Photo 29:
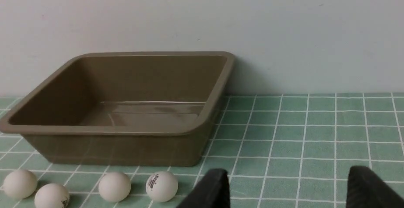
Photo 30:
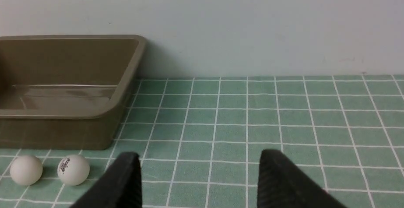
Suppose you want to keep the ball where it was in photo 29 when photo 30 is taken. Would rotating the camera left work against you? No
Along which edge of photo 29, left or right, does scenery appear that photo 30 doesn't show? Left
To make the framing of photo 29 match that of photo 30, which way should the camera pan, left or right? Right
